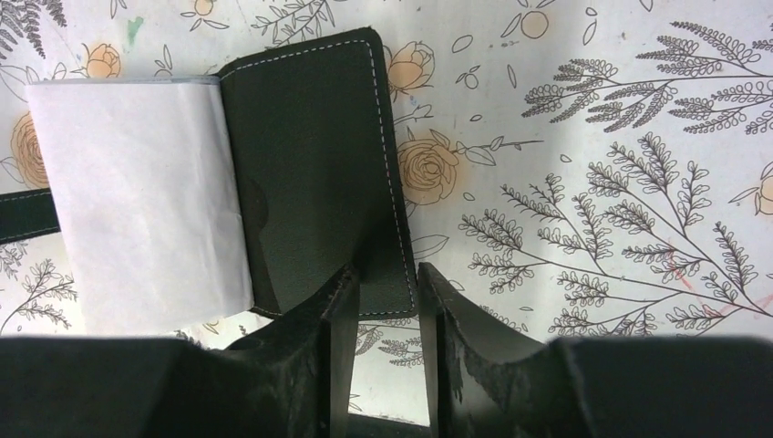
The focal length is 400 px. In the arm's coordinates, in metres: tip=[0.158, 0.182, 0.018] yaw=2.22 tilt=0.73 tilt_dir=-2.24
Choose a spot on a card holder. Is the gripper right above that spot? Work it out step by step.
Card holder: pixel (310, 155)
Where the gripper would land: (392, 266)
Error right in the image: about -0.031 m
Error up in the image: about 0.044 m
Image right, in the arm's axes = (cos(yaw), sin(yaw)) = (cos(2.22), sin(2.22)) = (-0.605, 0.797)
Image up, in the arm's axes = (-sin(yaw), cos(yaw)) = (-0.797, -0.605)
Move = error right * image right + error up * image up = -0.031 * (-0.605, 0.797) + 0.044 * (-0.797, -0.605) = (-0.016, -0.051) m
New position = tip + move = (0.158, 0.182) + (-0.016, -0.051) = (0.142, 0.131) m
Distance to move = sqrt((-0.016)^2 + (-0.051)^2) = 0.053 m
Lined up (within 0.02 m)? 0.053 >= 0.02, so no
